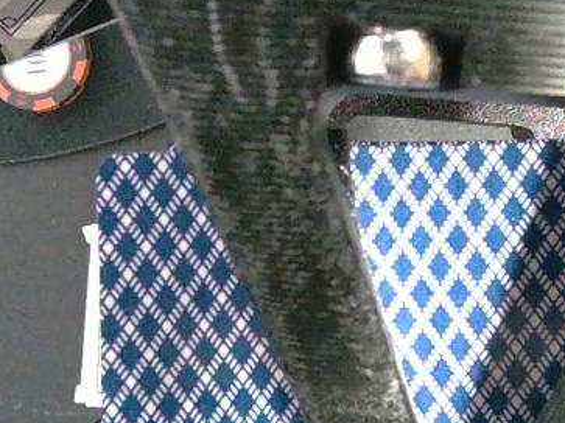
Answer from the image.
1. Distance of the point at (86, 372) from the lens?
about 22.4 cm
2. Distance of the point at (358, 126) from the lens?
about 22.9 cm
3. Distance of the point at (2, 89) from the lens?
about 24.5 cm
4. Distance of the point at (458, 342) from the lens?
about 6.6 cm
